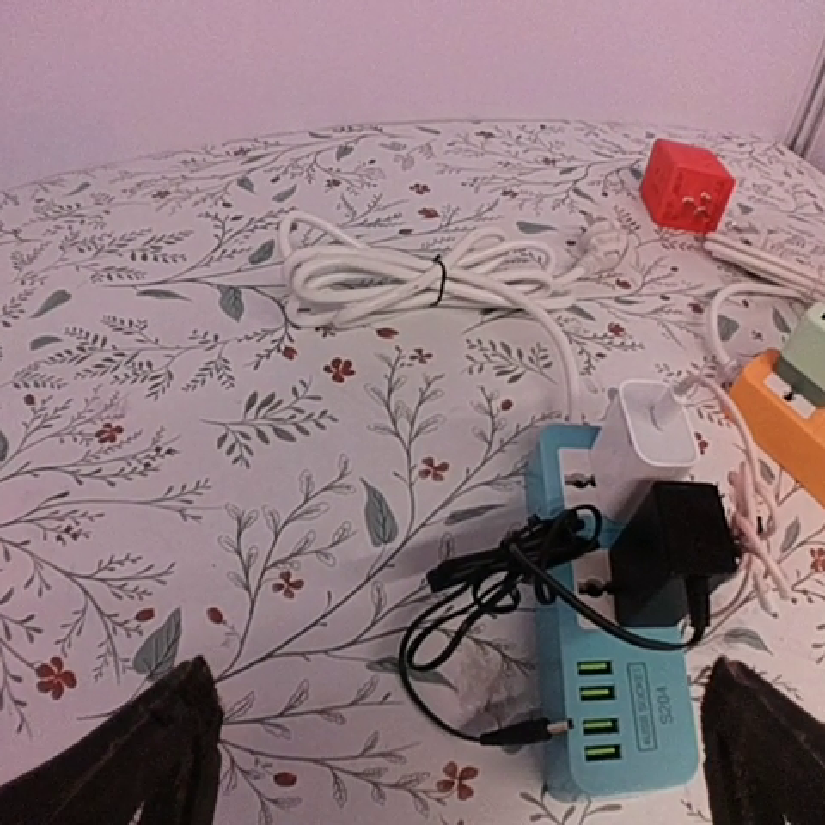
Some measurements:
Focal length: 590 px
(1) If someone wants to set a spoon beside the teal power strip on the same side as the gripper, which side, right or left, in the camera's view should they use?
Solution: Left
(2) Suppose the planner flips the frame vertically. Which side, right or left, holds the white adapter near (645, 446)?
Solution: Right
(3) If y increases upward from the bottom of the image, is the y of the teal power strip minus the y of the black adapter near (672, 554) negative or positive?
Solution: Negative
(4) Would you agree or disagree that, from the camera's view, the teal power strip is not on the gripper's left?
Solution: Agree
